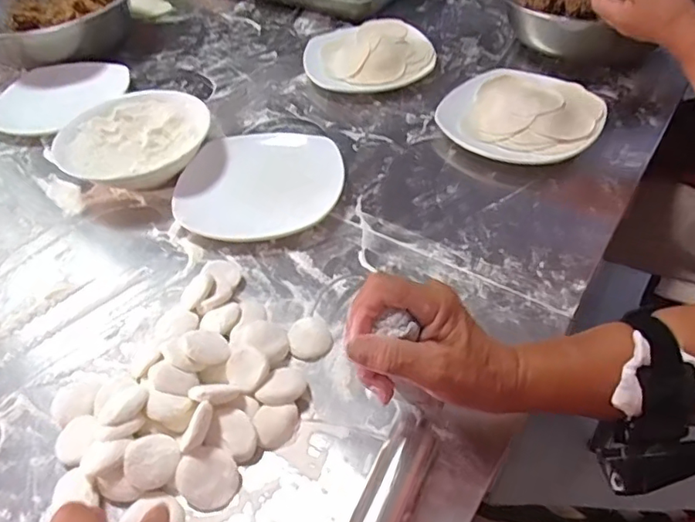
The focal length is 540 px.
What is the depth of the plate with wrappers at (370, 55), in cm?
77.6
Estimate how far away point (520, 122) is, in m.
0.630
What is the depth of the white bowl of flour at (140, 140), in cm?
63.2
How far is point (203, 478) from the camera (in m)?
0.380
